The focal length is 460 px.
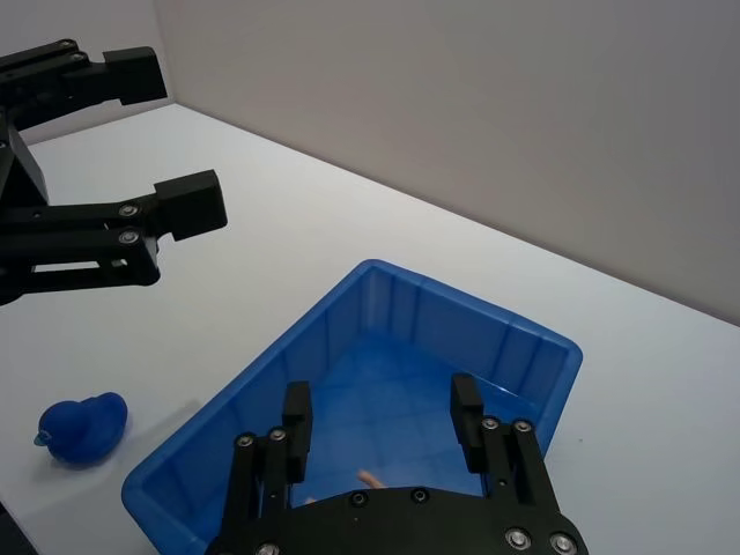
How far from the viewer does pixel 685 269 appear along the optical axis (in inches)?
17.50

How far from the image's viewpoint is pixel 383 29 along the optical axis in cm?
51.1

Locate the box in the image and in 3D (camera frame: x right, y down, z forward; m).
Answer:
(382, 311), at (0.012, 0.029, 0.392)

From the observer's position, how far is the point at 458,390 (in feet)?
0.526

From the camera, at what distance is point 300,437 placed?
0.149 metres

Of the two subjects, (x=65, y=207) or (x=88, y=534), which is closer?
(x=65, y=207)

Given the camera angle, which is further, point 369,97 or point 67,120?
point 67,120

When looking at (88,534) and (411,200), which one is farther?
(411,200)

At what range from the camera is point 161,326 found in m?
0.409

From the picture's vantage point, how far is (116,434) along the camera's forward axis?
0.309 m

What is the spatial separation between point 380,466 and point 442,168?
370 millimetres

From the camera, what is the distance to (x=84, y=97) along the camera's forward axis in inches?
6.80

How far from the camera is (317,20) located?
55.6 cm

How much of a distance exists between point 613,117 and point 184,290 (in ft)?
1.438

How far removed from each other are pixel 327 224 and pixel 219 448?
12.51 inches

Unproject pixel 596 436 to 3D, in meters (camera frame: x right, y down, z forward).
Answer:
(0.170, 0.118, 0.336)

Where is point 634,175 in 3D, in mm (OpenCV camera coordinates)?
(253, -98, 430)

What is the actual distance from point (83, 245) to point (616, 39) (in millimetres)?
438
